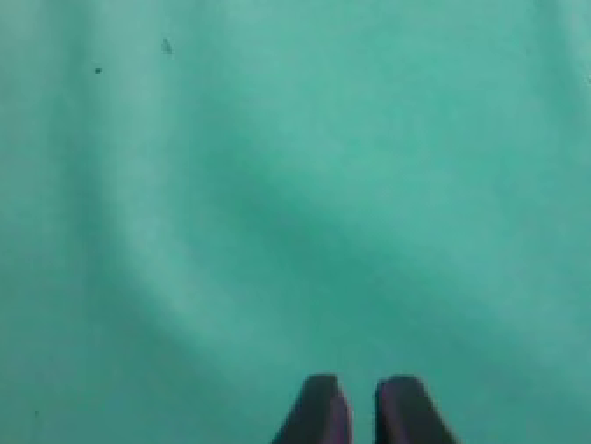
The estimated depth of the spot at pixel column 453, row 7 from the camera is 238 mm.
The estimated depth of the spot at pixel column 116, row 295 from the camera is 240 mm.
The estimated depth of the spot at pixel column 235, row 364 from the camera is 234 mm.
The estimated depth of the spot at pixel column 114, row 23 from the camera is 250 mm.
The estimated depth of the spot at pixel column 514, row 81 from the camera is 233 mm.
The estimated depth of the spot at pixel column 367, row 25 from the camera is 241 mm.
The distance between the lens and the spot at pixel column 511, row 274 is 227 mm.
